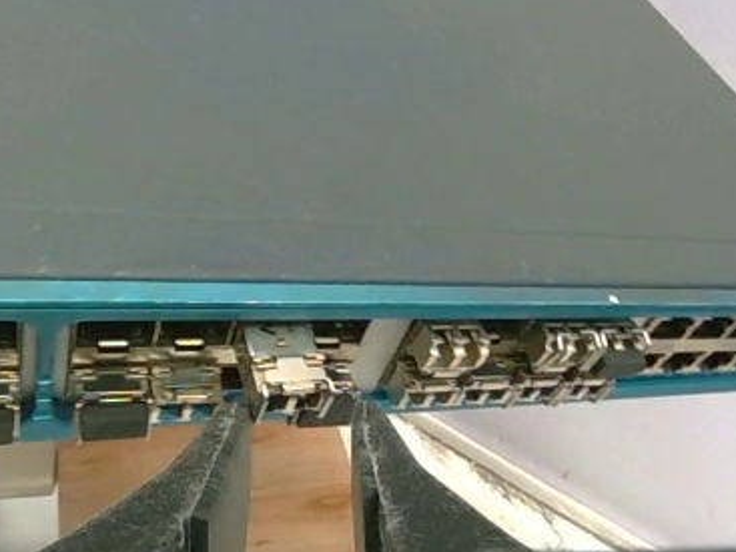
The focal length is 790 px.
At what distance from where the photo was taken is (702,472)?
48.3 cm

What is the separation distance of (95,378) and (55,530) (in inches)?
11.60

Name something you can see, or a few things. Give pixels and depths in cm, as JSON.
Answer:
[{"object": "silver plug", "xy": [293, 370], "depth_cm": 14.1}]

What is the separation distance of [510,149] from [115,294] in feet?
0.37

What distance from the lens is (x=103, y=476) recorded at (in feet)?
1.40

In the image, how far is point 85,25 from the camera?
18.0 cm

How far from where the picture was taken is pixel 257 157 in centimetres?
16.6

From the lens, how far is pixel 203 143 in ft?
0.54

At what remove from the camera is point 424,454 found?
52.1cm

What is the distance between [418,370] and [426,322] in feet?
0.04

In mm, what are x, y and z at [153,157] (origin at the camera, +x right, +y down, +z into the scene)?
(-42, -23, 155)

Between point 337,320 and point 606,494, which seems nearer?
point 337,320

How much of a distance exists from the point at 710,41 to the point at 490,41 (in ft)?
0.66

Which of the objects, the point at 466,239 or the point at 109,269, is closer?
the point at 109,269

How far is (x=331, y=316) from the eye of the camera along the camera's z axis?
148 mm

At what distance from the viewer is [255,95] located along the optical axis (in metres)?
0.18

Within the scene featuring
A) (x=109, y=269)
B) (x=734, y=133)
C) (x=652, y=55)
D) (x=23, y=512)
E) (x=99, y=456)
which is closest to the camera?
(x=109, y=269)

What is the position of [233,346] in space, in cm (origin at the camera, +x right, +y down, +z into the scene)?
(-2.6, 1.4, 15.1)
